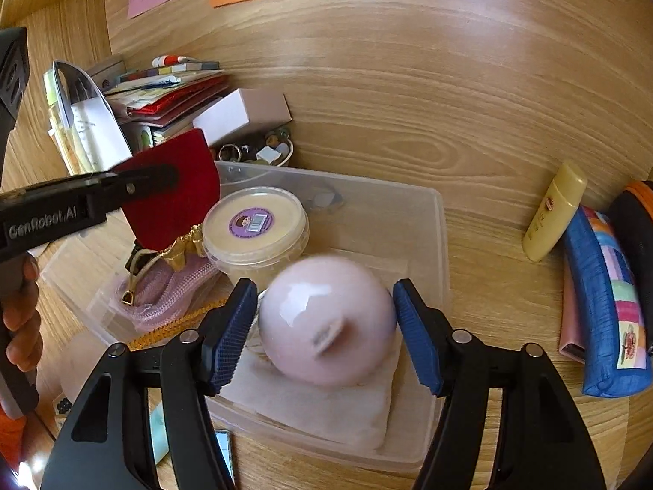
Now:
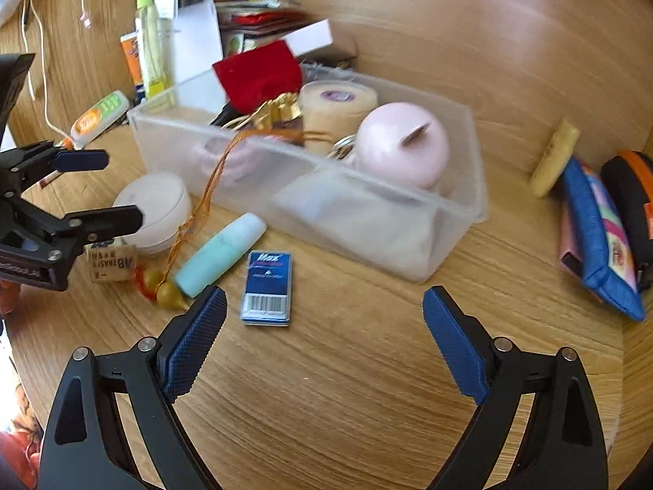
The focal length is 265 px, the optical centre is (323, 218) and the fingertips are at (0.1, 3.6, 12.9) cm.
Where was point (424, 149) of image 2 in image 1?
[350, 349]
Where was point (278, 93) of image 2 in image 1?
[190, 222]
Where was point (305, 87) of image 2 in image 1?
[214, 209]
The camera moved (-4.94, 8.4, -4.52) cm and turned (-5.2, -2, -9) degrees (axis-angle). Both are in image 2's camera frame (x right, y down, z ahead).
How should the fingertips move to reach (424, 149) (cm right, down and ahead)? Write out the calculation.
Match in image 1: (350, 349)
Lens distortion: too large to triangulate
Estimated depth ≈ 14.4 cm
Right of the camera ≈ 5.9 cm
Down from the camera ≈ -4.1 cm
From the fingertips = (right, down, depth) - fingertips = (5.9, -4.1, 14.4) - (0.1, 3.6, 12.9) = (5.8, -7.7, 1.5) cm
Is that point where the fingertips would close? no
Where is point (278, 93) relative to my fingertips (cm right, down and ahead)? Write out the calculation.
Match in image 1: (190, 222)
Lens distortion: too large to triangulate
Estimated depth ≈ 20.7 cm
Right of the camera ≈ -3.9 cm
Down from the camera ≈ -10.7 cm
From the fingertips = (right, down, depth) - fingertips = (-3.9, -10.7, 20.7) - (0.1, 3.6, 12.9) = (-4.0, -14.3, 7.8) cm
Is that point where the fingertips would close? no
